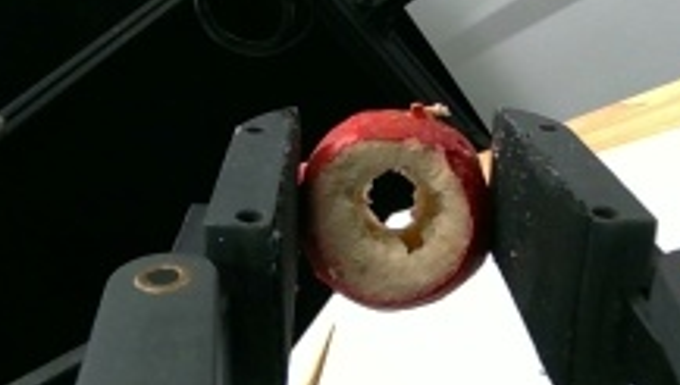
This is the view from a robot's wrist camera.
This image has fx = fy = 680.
Query: Which of these is closer to the viewer: point (177, 45) or point (1, 148)?
Result: point (1, 148)
Query: is point (408, 270) nearer to camera compared to point (57, 314)
Result: yes
Query: Compute the depth of point (130, 73) in camera coordinates. Use feet.
Result: 4.4 feet
Query: How far is point (29, 270) from where the picture was taken, in feet?
Result: 4.0 feet
